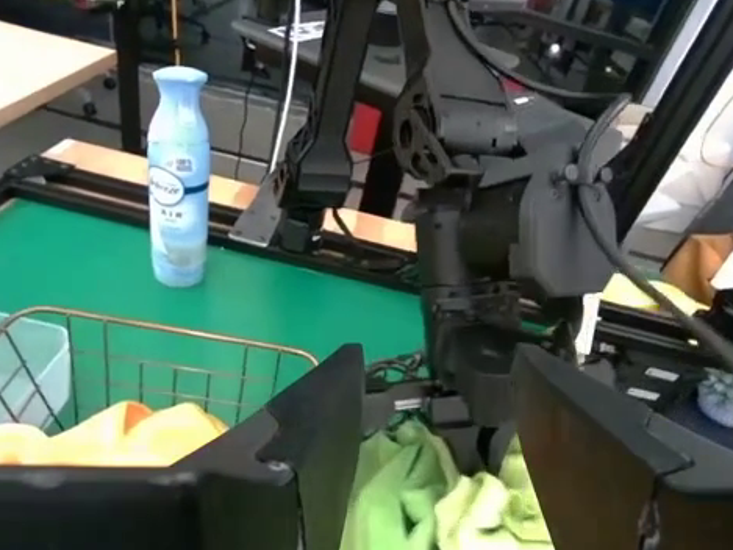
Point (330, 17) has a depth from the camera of 20 in.
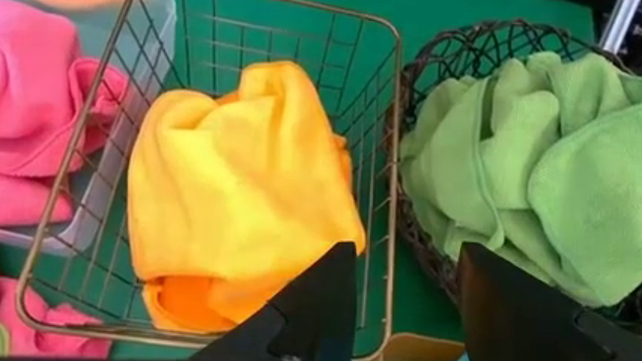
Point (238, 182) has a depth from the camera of 14 in.
